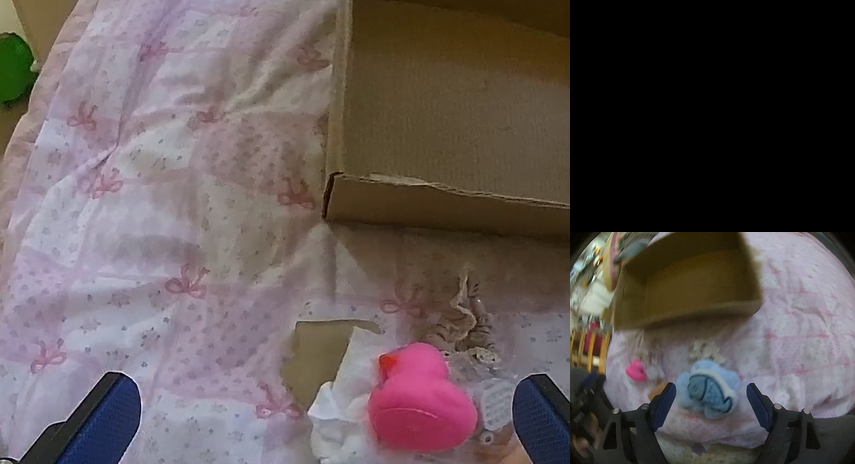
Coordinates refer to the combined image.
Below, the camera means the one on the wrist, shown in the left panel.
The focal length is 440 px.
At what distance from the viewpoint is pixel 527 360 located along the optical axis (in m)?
0.216

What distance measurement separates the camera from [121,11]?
32.3 cm

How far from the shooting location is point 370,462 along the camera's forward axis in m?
0.179

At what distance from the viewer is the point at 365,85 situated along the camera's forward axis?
11.53 inches

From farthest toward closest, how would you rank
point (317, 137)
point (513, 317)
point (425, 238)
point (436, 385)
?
point (317, 137), point (425, 238), point (513, 317), point (436, 385)

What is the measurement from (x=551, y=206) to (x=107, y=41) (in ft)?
1.083

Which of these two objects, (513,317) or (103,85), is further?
(103,85)

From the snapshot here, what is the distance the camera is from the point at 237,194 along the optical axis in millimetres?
265

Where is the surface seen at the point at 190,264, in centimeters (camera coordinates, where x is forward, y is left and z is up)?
(24.6, 5.3, -1.8)

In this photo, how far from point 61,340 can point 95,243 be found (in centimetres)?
6.5

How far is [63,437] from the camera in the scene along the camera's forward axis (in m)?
0.078

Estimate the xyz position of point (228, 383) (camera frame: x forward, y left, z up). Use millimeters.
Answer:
(213, 29, -76)

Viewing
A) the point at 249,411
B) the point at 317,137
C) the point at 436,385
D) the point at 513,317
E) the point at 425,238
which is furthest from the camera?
the point at 317,137

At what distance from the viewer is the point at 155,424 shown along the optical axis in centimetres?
19.2

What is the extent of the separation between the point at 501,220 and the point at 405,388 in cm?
11.0

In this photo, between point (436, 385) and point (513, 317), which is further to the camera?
point (513, 317)

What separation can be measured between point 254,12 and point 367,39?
0.124 m

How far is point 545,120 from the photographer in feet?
0.926

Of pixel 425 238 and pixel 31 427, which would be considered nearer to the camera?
pixel 31 427

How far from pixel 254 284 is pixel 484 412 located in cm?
13.6

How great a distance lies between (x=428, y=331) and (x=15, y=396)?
0.219m

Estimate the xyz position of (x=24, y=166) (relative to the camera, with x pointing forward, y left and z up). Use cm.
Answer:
(28.5, 19.3, 4.9)

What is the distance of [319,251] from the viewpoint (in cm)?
25.3
